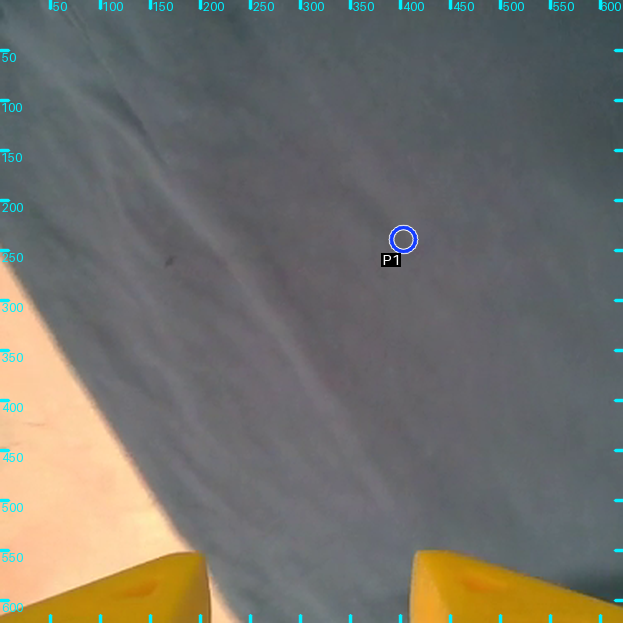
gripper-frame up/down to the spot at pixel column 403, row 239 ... Up 2.3 cm
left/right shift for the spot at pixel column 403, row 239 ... Right 2.5 cm
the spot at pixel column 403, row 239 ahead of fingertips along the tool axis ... 9.0 cm
